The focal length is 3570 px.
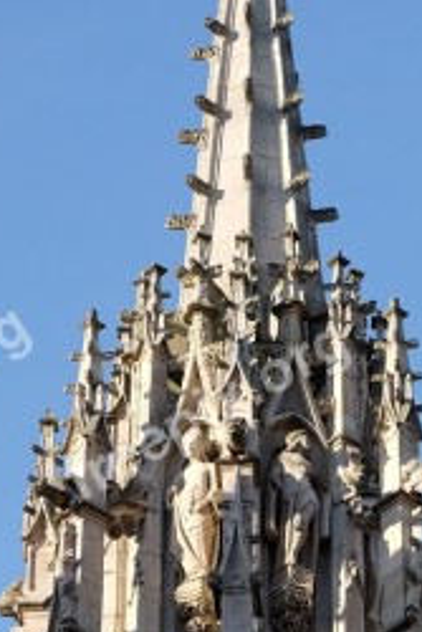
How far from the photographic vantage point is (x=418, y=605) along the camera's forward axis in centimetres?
2234

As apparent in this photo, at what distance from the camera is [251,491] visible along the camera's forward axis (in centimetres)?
2260

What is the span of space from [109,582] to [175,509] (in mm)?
641

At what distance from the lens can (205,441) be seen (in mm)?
23132

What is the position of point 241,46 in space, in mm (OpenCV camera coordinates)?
(231, -2040, 27228)

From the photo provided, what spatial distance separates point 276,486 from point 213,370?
1.09m

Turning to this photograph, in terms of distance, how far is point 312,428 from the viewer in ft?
76.9

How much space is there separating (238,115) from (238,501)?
4.90 m

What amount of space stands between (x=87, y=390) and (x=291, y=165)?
3.09m

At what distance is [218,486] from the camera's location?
22.8 m

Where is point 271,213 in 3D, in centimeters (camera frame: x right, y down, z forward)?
(44, -73, 2567)

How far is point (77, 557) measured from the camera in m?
22.7

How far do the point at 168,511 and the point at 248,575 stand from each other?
4.63ft

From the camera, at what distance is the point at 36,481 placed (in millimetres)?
23573

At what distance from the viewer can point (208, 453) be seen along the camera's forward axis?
2305 centimetres

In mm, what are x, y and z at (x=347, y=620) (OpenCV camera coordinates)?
(858, 1913, 22375)

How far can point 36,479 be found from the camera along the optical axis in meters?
23.7

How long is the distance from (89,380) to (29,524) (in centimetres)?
105
